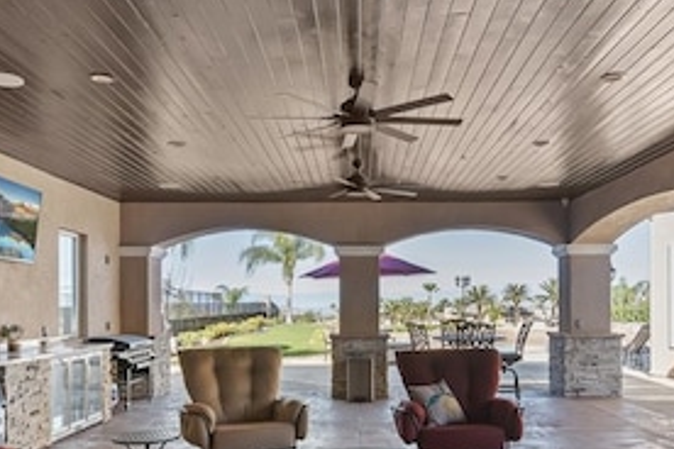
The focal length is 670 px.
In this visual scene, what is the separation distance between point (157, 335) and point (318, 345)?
31.1 feet

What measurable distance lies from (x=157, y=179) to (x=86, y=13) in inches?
189

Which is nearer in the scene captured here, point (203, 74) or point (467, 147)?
point (203, 74)

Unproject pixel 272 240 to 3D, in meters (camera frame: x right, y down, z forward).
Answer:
(-2.30, 0.70, 24.41)

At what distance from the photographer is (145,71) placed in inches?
182

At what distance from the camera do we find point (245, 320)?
70.0 feet

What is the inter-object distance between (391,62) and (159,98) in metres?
1.85

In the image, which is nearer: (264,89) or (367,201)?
(264,89)

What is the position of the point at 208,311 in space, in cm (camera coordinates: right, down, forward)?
(-412, 291, 2163)

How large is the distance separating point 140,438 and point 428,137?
3667 mm

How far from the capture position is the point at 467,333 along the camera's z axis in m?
10.6

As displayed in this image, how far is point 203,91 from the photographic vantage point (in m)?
5.02

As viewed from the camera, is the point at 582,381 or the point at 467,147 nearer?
the point at 467,147

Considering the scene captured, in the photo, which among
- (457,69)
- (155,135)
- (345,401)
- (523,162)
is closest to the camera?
(457,69)

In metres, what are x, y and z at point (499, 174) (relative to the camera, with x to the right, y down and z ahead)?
(1.97, -0.56, 8.14)

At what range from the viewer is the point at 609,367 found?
367 inches

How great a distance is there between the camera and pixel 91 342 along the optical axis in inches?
328

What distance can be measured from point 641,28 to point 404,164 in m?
3.88

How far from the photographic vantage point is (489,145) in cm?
666

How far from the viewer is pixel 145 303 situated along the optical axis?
391 inches

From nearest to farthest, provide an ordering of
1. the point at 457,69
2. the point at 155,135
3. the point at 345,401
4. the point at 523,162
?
the point at 457,69 → the point at 155,135 → the point at 523,162 → the point at 345,401

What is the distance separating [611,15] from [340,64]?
163 centimetres

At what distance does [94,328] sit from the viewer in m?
8.99
